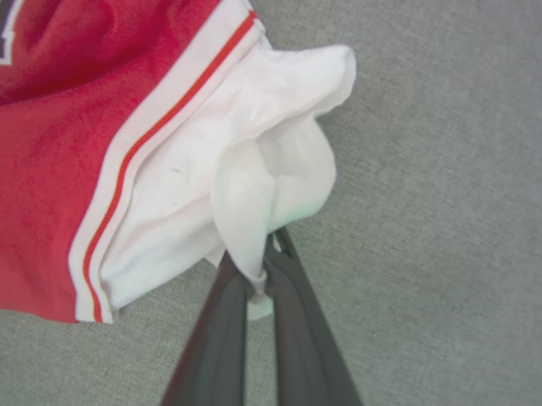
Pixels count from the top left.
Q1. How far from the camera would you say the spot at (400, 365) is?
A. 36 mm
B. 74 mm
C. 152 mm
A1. C

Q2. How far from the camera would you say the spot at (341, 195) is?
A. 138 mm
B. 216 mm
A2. A

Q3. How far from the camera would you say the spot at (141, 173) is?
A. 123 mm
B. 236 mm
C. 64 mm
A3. A

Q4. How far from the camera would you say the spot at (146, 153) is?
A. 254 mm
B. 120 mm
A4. B

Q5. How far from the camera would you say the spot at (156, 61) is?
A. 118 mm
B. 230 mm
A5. A

